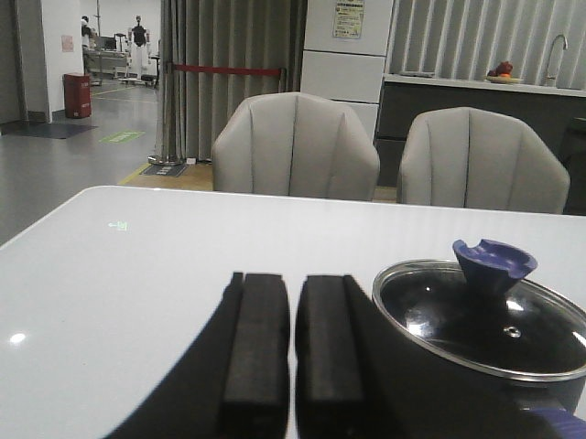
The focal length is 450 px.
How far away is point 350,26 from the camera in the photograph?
2.95m

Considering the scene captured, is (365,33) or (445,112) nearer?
(445,112)

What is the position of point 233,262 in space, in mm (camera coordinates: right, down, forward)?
(-80, 84, 600)

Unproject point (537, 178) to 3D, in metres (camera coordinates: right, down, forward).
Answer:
(0.689, -0.058, 1.278)

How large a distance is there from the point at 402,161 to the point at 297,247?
69.4cm

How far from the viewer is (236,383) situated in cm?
7.4

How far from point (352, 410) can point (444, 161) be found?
133.4cm

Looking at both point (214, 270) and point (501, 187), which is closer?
point (214, 270)

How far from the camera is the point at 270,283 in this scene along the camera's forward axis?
105mm

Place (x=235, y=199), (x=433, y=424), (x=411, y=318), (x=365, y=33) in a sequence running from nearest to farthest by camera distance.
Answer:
(x=433, y=424), (x=411, y=318), (x=235, y=199), (x=365, y=33)

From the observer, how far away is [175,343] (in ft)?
1.40

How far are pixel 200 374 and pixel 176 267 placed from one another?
0.52 meters

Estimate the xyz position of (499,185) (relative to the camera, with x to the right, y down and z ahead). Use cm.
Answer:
(60.5, -4.1, 133.0)

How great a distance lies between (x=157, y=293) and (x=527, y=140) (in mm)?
1188

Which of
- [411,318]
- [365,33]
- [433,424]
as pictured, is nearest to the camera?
[433,424]

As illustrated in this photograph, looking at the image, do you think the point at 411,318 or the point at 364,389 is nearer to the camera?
the point at 364,389

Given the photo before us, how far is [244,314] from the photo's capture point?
0.303ft

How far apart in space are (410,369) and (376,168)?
3.961 ft

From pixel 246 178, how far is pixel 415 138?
0.50 metres

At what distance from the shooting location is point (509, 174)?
1322 mm

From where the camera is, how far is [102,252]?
1.948ft

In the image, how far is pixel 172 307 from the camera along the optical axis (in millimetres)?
482

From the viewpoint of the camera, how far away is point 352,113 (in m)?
1.35
